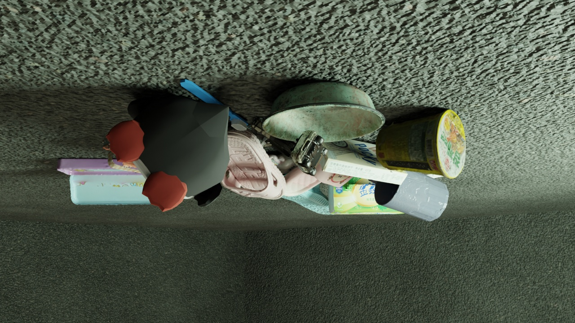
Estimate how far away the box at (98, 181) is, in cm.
90.0
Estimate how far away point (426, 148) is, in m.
0.57
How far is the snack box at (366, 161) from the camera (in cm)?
68.5
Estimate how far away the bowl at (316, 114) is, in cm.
53.5
